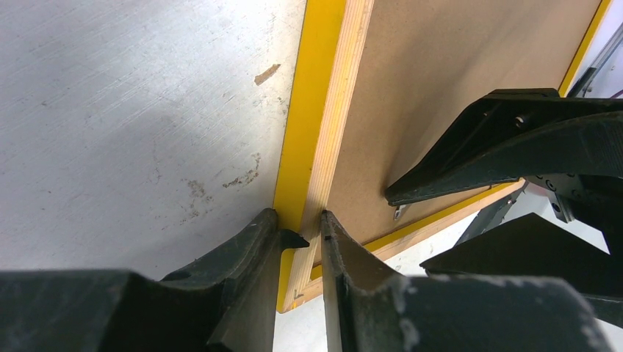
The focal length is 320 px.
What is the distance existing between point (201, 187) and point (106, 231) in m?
0.034

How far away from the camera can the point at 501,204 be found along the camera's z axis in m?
0.488

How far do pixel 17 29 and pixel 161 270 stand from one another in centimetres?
8.7

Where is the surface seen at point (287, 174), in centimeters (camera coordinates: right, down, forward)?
(-1.0, -0.3, 14.0)

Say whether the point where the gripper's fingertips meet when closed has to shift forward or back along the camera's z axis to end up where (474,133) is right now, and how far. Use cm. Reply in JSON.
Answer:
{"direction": "forward", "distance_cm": 2.0}

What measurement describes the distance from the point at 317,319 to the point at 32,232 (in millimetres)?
188

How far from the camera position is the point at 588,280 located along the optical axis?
14.7 centimetres

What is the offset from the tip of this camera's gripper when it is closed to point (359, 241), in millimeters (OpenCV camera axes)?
(37, 22, 53)

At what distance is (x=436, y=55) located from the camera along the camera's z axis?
180 millimetres

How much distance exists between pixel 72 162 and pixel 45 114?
1.5 centimetres

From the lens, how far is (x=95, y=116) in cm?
8.8

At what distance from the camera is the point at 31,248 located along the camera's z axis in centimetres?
9.0

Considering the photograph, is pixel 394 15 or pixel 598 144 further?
pixel 394 15

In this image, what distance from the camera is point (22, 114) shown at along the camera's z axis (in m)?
0.077

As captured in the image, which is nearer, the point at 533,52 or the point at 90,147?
the point at 90,147

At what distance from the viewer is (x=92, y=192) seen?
0.095 meters

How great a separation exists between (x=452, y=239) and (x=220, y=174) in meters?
0.343

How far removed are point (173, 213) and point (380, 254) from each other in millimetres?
145

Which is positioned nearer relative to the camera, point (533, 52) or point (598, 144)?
point (598, 144)

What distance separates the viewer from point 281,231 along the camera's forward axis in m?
0.140

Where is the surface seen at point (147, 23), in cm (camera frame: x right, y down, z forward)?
(-4.5, -4.3, 8.7)

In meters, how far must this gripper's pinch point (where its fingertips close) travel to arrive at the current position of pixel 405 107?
0.089

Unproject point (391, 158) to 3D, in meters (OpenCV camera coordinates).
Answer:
(0.049, -0.013, 0.190)

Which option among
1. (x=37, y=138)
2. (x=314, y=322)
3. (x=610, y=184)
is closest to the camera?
(x=37, y=138)

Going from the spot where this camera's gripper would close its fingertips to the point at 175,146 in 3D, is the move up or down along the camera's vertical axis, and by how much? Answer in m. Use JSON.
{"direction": "up", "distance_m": 0.028}

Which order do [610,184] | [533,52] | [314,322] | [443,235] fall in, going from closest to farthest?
1. [610,184]
2. [314,322]
3. [533,52]
4. [443,235]

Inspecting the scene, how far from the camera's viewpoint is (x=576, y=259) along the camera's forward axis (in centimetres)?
15.8
